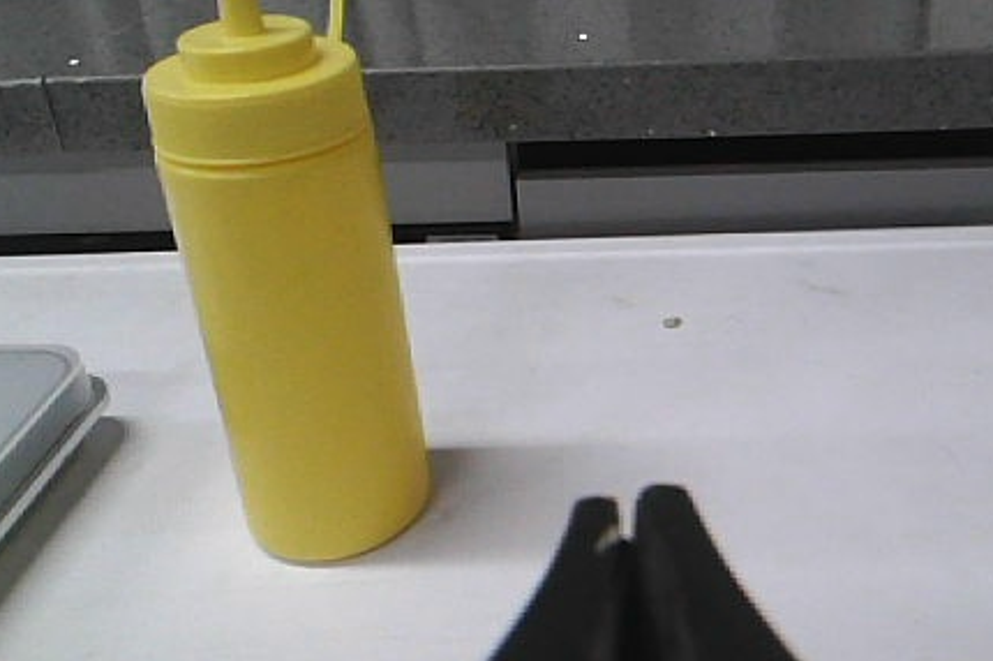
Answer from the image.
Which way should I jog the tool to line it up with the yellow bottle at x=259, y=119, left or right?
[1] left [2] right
[1]
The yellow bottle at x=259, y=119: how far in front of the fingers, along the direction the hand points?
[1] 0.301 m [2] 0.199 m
[2]
